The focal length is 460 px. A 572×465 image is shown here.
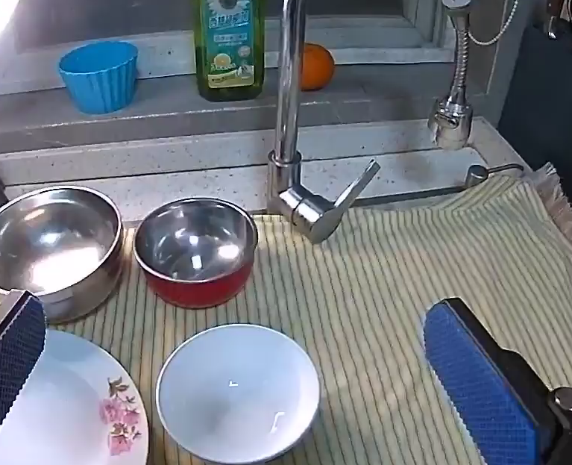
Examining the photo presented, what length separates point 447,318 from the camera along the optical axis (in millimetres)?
104

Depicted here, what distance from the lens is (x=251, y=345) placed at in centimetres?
33.4

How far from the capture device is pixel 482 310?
412 mm

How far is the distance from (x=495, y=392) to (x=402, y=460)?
0.916ft

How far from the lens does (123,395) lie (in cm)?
31.6

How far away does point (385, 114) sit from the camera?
62.2 centimetres

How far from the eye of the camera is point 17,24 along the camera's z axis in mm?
539

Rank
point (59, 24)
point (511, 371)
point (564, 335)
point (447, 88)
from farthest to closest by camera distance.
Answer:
point (447, 88) > point (59, 24) > point (564, 335) > point (511, 371)

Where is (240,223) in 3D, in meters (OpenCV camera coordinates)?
(-0.042, -0.008, 0.423)

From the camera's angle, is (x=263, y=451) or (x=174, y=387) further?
(x=174, y=387)

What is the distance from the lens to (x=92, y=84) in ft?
1.687

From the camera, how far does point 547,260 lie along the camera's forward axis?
446 mm

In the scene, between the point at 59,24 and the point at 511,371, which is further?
the point at 59,24

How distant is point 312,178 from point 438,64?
0.310 meters

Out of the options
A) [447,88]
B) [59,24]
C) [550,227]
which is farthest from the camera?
[447,88]

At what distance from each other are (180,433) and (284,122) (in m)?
0.290

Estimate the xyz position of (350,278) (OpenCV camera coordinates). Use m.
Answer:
(0.062, 0.044, 0.444)

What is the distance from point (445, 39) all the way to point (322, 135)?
28.8 cm

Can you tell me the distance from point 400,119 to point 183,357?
463 millimetres

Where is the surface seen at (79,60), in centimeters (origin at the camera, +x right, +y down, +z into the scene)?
(-28.4, -23.5, 56.0)

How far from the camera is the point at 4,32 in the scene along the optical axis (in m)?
0.540

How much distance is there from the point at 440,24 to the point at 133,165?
1.751 ft

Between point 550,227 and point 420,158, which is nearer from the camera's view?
point 550,227
